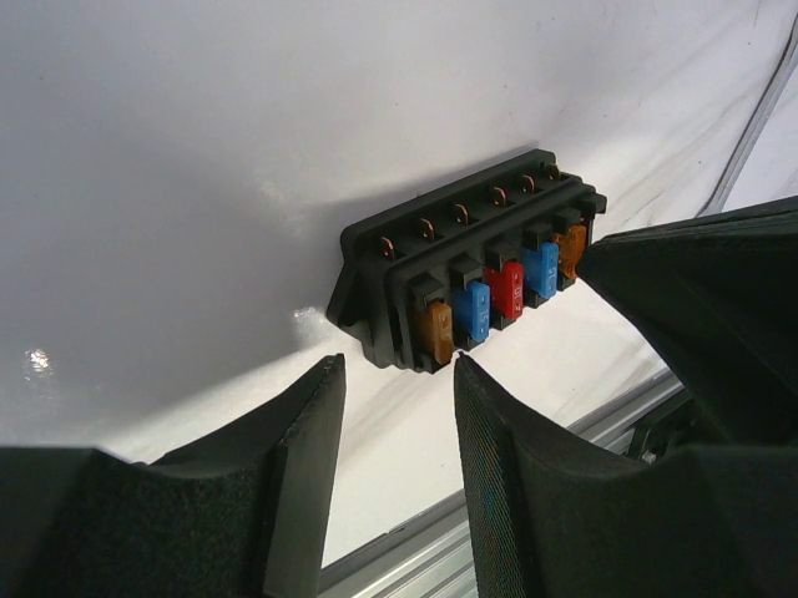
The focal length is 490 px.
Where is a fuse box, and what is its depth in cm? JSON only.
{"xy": [447, 267], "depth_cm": 14.7}
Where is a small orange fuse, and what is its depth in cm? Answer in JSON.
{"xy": [571, 243], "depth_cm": 17.0}
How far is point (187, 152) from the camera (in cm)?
11.8
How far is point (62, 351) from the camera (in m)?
0.12
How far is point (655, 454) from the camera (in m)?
0.41
